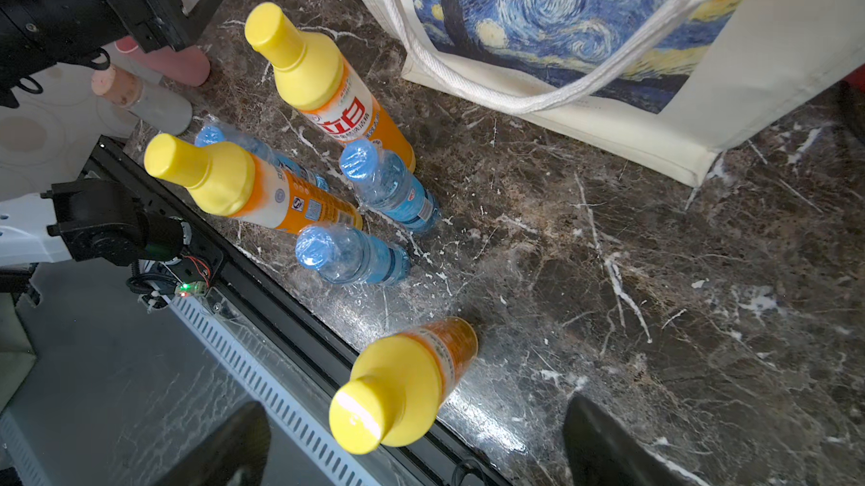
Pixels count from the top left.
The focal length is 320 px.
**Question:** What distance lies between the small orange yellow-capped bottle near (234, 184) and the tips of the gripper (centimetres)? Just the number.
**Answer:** 21.2

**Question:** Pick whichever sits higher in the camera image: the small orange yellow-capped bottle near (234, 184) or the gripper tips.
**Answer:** the small orange yellow-capped bottle near (234, 184)

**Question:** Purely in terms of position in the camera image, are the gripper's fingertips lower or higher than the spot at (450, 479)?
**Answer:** higher

